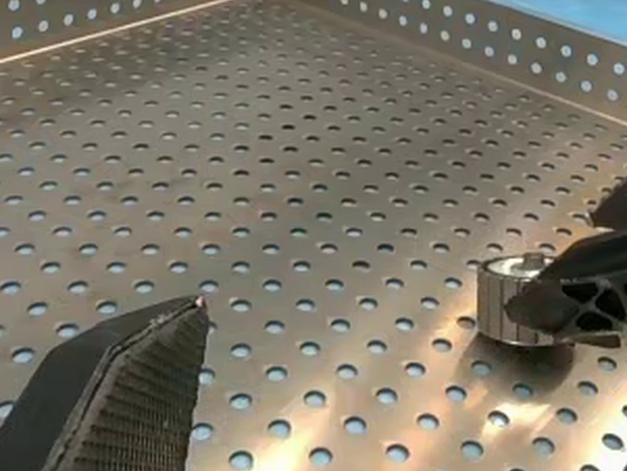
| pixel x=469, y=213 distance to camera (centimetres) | 32 |
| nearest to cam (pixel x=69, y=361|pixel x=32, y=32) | pixel x=69, y=361 |
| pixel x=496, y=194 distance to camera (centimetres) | 34 |
